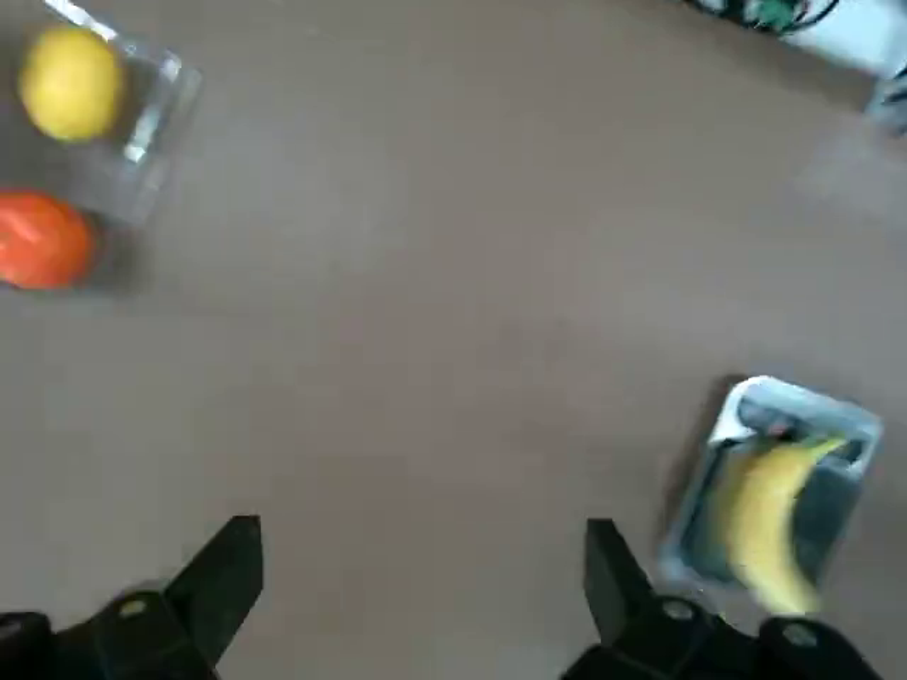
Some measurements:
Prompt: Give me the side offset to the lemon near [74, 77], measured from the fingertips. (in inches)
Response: 10.9 to the left

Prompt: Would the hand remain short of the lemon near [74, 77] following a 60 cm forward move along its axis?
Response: no

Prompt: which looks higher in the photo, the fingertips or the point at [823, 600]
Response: the fingertips

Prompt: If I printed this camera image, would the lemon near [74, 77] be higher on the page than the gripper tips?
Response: yes

